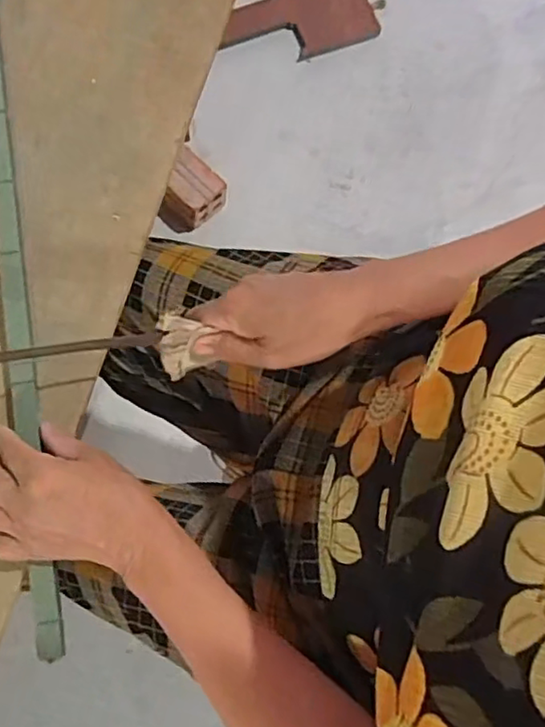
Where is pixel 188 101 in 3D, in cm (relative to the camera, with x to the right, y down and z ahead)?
(-7.5, -21.9, 51.4)

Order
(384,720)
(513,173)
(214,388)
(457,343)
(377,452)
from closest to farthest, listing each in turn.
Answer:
(384,720) < (457,343) < (377,452) < (214,388) < (513,173)

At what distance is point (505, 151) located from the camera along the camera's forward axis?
1.179 metres

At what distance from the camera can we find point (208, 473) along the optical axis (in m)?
0.985

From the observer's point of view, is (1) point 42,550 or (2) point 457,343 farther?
(1) point 42,550

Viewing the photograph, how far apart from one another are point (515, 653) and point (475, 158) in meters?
1.088

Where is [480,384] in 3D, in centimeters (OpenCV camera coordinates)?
(8.5, 1.0, 28.4)

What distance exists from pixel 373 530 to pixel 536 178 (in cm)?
97.3

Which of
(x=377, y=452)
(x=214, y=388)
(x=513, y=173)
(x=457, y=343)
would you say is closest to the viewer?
(x=457, y=343)

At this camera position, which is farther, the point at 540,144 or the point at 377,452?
the point at 540,144

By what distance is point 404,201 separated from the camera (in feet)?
3.703

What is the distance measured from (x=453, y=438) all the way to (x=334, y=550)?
0.120 meters

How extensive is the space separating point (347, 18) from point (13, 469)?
3.661 feet

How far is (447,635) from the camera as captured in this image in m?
0.248

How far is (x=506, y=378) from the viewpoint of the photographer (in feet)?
0.894

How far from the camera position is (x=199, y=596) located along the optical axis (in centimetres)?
36.8

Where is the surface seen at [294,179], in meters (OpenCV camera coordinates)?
(0.027, -0.323, 1.112)

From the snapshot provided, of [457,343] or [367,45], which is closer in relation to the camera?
[457,343]

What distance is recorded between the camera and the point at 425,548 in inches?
11.03

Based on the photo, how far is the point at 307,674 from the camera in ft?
1.169

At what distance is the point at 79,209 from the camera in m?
0.478

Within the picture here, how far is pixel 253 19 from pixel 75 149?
2.675ft

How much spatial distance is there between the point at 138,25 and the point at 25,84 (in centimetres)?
11.4
